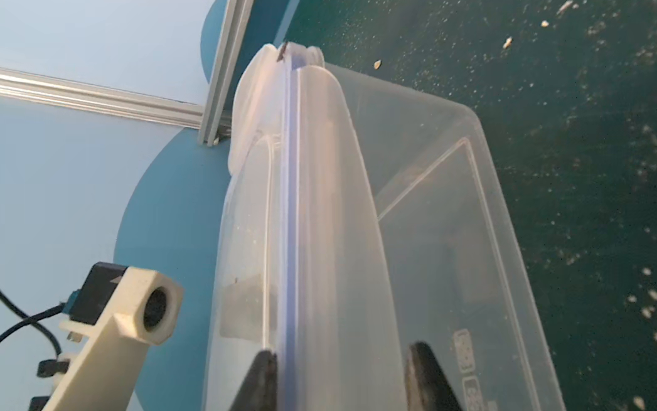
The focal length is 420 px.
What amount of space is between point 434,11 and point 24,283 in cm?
69.4

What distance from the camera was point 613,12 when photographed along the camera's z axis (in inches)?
4.63

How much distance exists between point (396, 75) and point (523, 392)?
163 mm

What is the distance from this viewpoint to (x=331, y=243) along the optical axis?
10.0 centimetres

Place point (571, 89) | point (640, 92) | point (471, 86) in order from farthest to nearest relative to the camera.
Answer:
1. point (471, 86)
2. point (571, 89)
3. point (640, 92)

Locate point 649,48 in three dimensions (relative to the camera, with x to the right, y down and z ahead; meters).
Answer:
(0.086, -0.039, 0.108)

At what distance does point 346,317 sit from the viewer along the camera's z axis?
92 mm

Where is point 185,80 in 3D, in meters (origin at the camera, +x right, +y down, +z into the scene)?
(-0.254, -0.212, 0.727)

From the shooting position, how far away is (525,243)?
5.75 inches

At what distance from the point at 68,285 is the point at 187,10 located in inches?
16.77

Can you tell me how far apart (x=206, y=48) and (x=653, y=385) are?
2.232 ft

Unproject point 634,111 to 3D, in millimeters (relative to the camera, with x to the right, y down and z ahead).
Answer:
(83, -24, 112)

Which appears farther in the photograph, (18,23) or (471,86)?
(18,23)

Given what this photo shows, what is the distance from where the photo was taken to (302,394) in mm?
84

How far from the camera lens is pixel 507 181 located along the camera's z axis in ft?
0.509

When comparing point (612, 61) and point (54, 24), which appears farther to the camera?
point (54, 24)

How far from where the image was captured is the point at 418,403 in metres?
0.085

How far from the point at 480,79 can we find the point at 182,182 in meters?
0.668

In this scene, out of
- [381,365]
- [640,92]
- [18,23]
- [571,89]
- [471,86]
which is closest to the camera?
[381,365]

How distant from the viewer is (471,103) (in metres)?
0.177

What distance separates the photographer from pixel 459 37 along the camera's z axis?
189mm

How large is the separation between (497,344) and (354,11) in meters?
0.256

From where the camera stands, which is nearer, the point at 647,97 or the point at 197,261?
the point at 647,97
